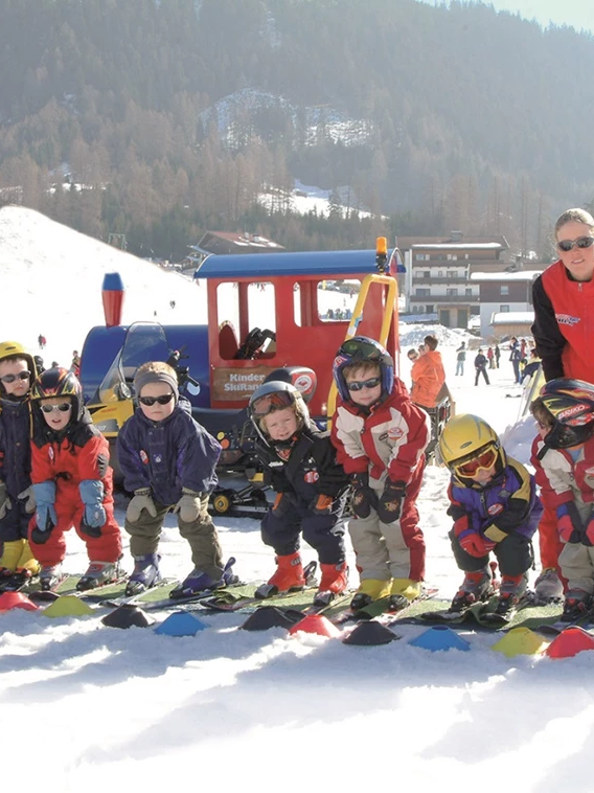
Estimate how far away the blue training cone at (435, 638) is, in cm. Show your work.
Edges: (409, 643), (469, 643)
Actual span ≈ 25.8 cm
Span in pixels = 469 - 409 = 60 px
Focal length ≈ 880 px
Depth = focal length · actual span / span in pixels = 880 · 25.8 / 60 = 378.4 cm
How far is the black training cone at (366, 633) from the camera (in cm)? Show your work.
Edges: (342, 638), (397, 638)
Actual span ≈ 24.0 cm
Span in pixels = 397 - 342 = 55 px
Depth = focal length · actual span / span in pixels = 880 · 24.0 / 55 = 384.0 cm
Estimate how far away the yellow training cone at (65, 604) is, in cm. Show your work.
Edges: (42, 612), (93, 610)
Actual span ≈ 26.2 cm
Span in pixels = √((93 - 42)² + (612 - 610)²) = 51 px
Depth = focal length · actual span / span in pixels = 880 · 26.2 / 51 = 452.1 cm
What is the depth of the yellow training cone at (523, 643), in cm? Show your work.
Edges: (492, 646), (547, 642)
Actual span ≈ 23.3 cm
Span in pixels = √((547 - 492)² + (646 - 642)²) = 55 px
Depth = focal length · actual span / span in pixels = 880 · 23.3 / 55 = 372.8 cm
